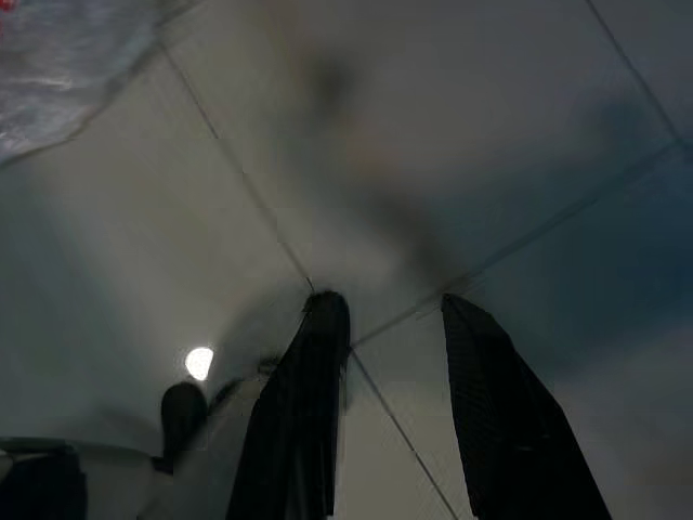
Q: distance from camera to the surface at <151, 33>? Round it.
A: around 65 cm
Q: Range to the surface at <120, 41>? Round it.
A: around 63 cm
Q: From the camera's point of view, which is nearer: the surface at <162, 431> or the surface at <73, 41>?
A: the surface at <73, 41>
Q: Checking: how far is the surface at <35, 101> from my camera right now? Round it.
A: around 63 cm
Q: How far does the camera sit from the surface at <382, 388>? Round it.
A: around 66 cm
